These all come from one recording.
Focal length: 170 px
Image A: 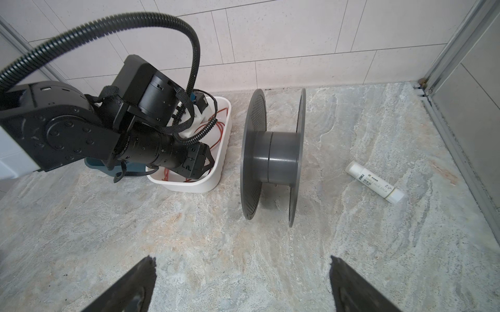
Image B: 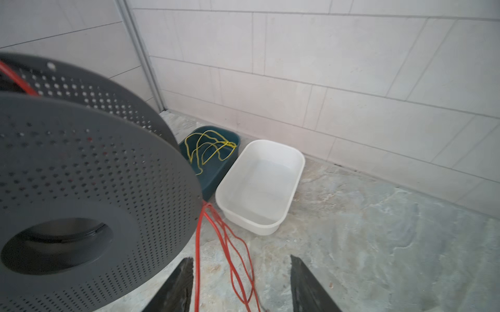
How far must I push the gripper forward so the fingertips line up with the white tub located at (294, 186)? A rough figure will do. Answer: 11 inches
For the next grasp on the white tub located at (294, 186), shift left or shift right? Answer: right
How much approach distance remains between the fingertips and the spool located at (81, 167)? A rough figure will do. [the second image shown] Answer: 1 inch
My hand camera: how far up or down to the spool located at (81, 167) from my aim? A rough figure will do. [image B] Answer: up 2 inches
